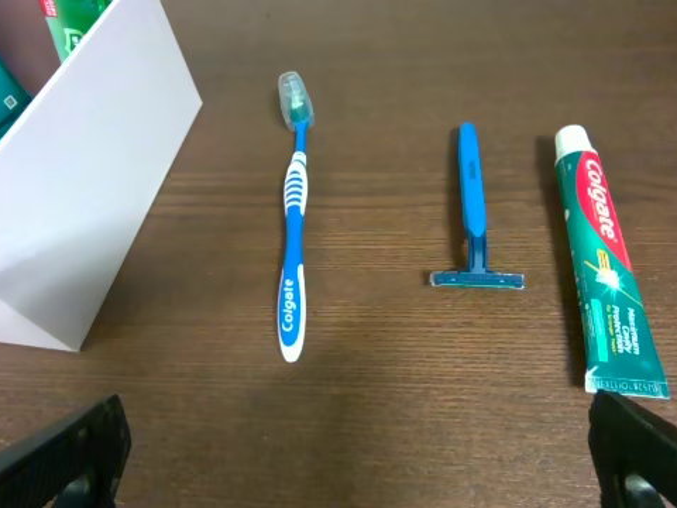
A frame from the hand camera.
Query: distance from the toothpaste tube at (605, 268) to the spot at (51, 345)?
A: 0.261 metres
B: 0.144 metres
Result: A
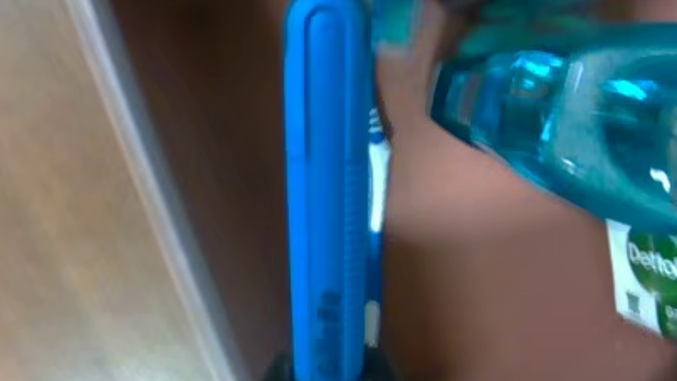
Query: distance from the spot at (647, 286) to the blue toothbrush at (330, 168)?
A: 0.190 metres
B: 0.054 metres
C: 0.102 metres
Result: A
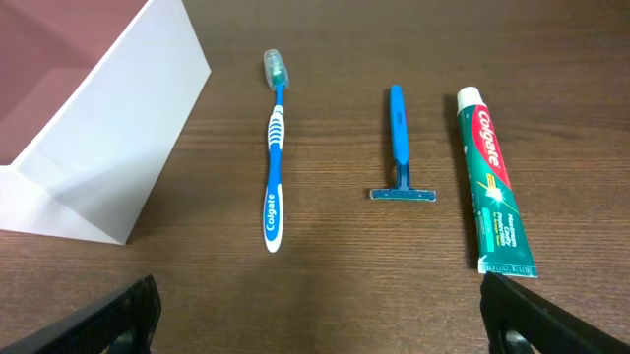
Query: distance from the blue razor at (399, 147) to the toothpaste tube at (494, 182)?
A: 0.109 metres
B: 0.183 metres
C: 0.039 metres
D: 0.065 metres
Result: D
